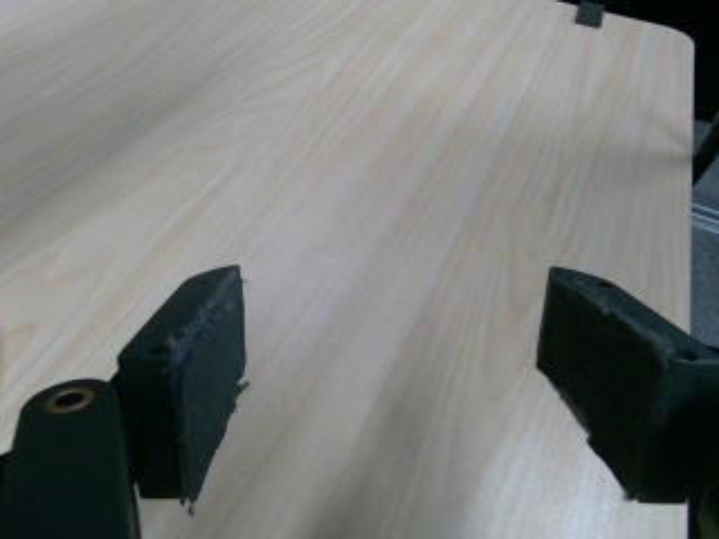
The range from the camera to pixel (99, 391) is 68 millimetres.
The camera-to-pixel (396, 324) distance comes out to 202 millimetres.
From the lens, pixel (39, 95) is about 286 millimetres away.
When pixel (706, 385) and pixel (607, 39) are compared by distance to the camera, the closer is pixel (706, 385).
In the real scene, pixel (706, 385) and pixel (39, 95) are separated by 346 millimetres, point to point.
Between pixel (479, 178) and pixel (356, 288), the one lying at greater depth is pixel (479, 178).
